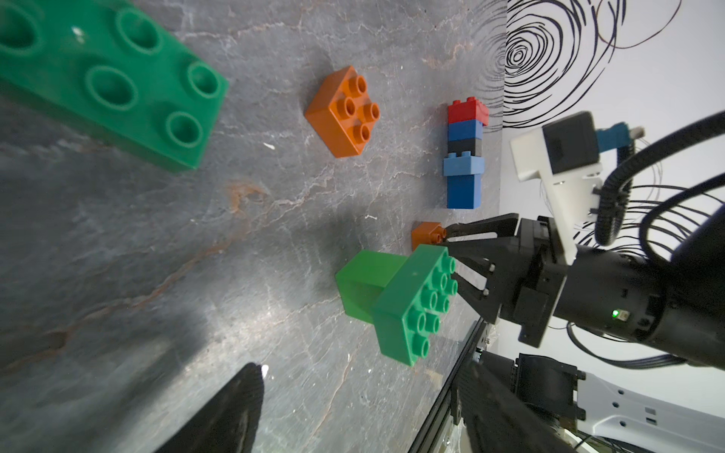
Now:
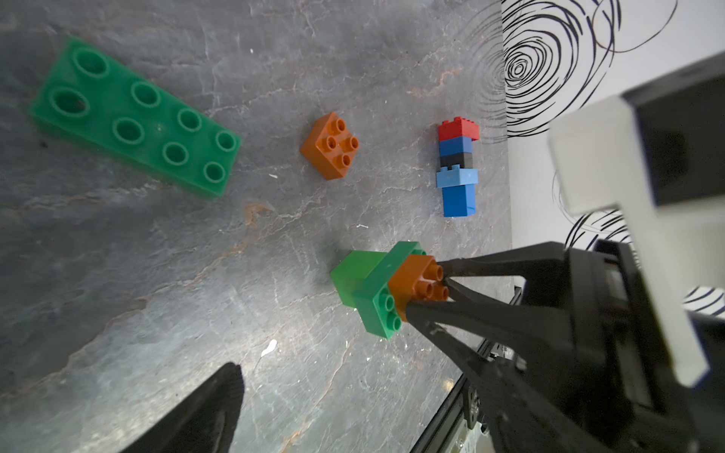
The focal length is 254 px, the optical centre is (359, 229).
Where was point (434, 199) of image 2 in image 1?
[440, 189]
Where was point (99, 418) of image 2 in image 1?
out of view
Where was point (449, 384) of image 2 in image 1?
[440, 382]
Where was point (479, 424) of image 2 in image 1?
[462, 419]
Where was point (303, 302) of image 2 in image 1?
[302, 313]
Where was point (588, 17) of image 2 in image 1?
[593, 7]
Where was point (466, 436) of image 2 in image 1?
[451, 433]
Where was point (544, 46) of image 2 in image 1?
[546, 33]
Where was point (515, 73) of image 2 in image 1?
[514, 59]
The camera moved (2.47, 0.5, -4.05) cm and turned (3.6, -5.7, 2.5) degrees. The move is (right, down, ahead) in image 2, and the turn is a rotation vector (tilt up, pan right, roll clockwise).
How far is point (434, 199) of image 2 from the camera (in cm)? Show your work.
Same point in image 1: (440, 189)
Lens distortion: small
With the camera's turn undone = (440, 189) rotated by (-3.6, 5.7, -2.5) degrees = (466, 200)
Parallax in x = 466 − 434 = 32 px
Pixels from centre = 466 − 359 = 107 px
Depth = (focal length × move right − pixels from centre × move ahead) ÷ parallax = (254 × 2.47 − 107 × (-4.05)) ÷ 32 = (627.38 − (-433.35)) ÷ 32 = 1060.73 ÷ 32 = 33.1 cm
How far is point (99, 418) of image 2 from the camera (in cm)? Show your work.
Same point in image 1: out of view, so can't triangulate
Estimated depth ≈ 10.8 cm
